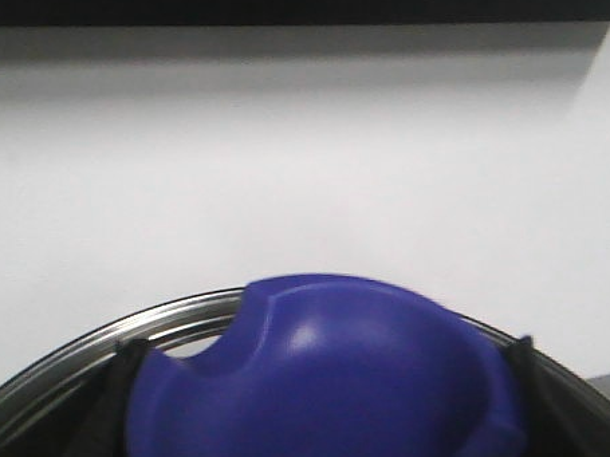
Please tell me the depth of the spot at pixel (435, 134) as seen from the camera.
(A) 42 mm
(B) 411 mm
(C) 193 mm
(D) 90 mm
(B) 411 mm
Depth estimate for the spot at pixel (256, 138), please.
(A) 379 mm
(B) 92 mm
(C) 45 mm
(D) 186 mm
(A) 379 mm
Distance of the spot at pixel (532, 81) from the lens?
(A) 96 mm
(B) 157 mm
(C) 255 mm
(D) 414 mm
(D) 414 mm
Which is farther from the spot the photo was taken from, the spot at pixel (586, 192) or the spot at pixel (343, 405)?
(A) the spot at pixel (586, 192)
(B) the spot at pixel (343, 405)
(A) the spot at pixel (586, 192)
